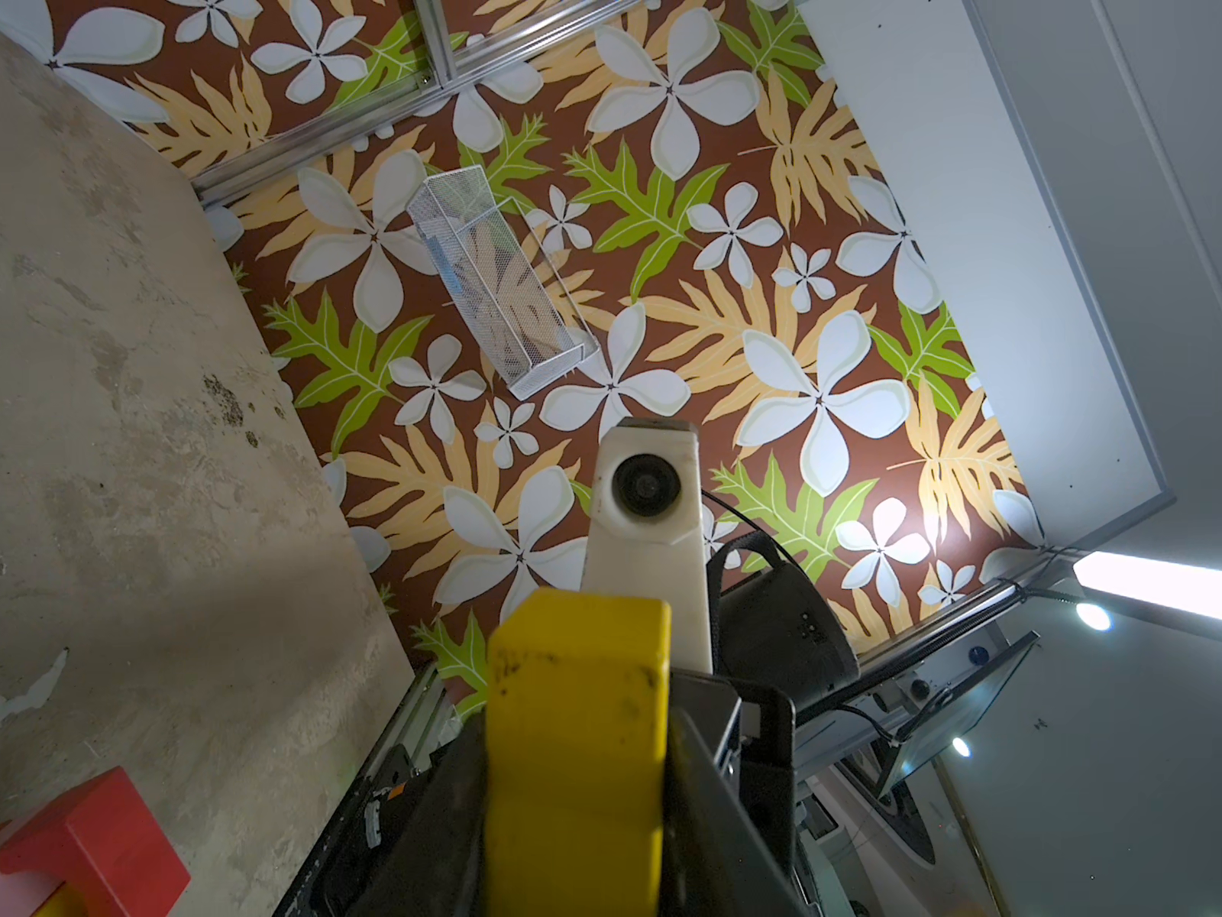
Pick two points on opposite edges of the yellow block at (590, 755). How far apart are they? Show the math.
Real size ~ 2.8 cm
Edges: (487, 751), (664, 759)
Size in the image = sqrt((664 - 487)**2 + (759 - 751)**2) = 177 px
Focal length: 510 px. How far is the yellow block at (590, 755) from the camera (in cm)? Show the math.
Depth = focal length * real size / size in the image = 510 * 2.8 / 177 = 8.1 cm
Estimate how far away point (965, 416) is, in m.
0.797
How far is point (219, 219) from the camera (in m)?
0.775
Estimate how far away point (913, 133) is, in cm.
81.0
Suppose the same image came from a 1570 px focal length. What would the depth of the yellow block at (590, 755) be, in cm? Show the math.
Depth = focal length * real size / size in the image = 1570 * 2.8 / 177 = 24.8 cm
